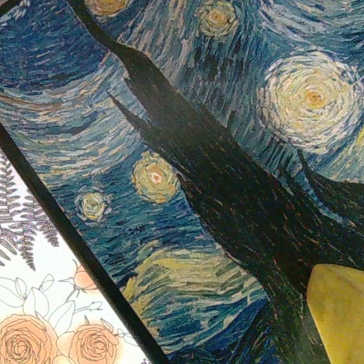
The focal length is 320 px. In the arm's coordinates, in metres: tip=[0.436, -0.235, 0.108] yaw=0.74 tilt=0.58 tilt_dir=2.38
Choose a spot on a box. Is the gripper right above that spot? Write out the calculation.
Box: pixel (204, 133)
Where the gripper would land: (148, 281)
Error right in the image ≈ 0.018 m
Error up in the image ≈ 0.045 m
Image right, in the arm's axes = (cos(yaw), sin(yaw)) = (cos(0.74), sin(0.74)) = (0.738, 0.674)
Image up, in the arm's axes = (-sin(yaw), cos(yaw)) = (-0.674, 0.738)
Move = error right × image right + error up × image up = 0.018 × (0.738, 0.674) + 0.045 × (-0.674, 0.738) = (-0.017, 0.045) m
New position = tip + move = (0.436, -0.235) + (-0.017, 0.045) = (0.419, -0.190) m
Distance to move = √((-0.017)² + 0.045²) = 0.048 m
Lined up (within 0.02 m)? 0.048 ≥ 0.02, so no
